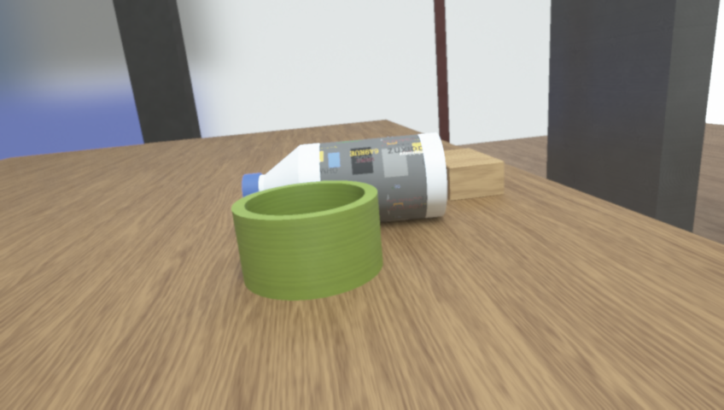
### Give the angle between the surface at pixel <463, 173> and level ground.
about 90 degrees

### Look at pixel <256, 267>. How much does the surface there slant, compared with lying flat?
about 90 degrees

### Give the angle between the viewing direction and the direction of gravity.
about 74 degrees

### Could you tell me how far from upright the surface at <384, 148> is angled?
about 58 degrees

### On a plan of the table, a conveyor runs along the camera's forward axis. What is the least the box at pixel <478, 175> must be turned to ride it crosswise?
about 83 degrees

